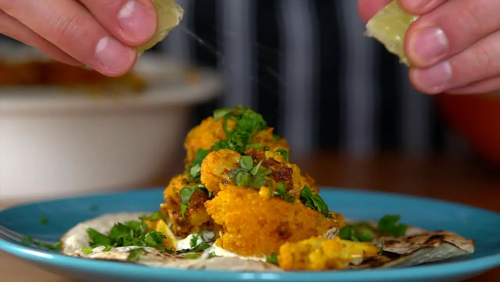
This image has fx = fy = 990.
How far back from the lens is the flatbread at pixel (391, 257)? 35.7 centimeters.
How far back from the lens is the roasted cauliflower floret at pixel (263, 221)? 34.0 centimeters.
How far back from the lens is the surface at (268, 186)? 34.4 centimeters.
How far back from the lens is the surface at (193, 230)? 37.9 centimeters.
